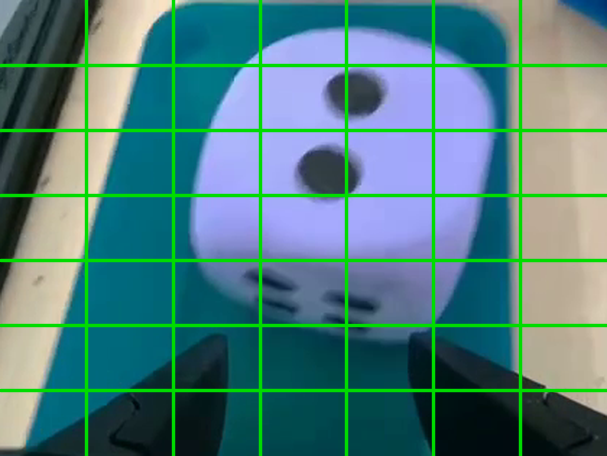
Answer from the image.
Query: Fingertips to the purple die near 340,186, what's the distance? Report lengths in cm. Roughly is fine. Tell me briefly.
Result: 4 centimetres, roughly.
